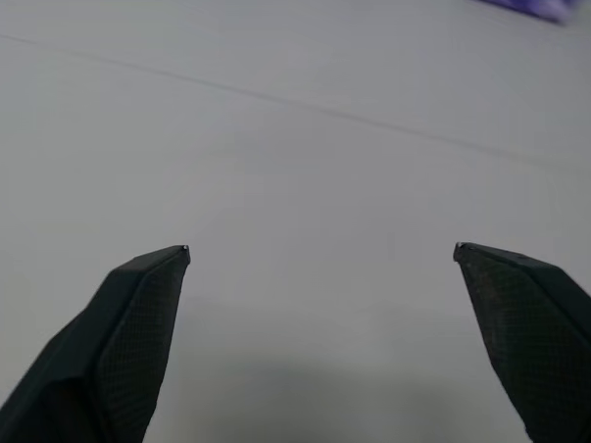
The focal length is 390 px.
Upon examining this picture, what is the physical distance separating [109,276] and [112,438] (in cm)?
2.8

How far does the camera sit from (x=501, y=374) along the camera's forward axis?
0.084 meters

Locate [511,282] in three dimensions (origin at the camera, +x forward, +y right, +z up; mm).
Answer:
(80, 44, -13)

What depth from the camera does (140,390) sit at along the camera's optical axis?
0.228ft

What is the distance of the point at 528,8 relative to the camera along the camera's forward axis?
0.508 metres

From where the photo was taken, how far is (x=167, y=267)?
83mm

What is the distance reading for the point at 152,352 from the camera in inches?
2.98

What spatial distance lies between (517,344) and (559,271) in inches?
0.66

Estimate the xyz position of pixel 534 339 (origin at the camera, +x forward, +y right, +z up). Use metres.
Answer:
(0.074, 0.045, -0.022)

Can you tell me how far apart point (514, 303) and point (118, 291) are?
3.06 inches

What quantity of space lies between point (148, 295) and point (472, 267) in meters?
0.075

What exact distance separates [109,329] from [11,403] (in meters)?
0.016

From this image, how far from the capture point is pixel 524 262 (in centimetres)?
7.9

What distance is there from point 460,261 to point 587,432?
4.6 cm

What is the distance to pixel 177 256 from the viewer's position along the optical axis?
91mm

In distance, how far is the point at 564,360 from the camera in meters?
0.066

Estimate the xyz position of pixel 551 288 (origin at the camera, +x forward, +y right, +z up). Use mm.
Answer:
(72, 47, -12)

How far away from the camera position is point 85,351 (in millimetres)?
58
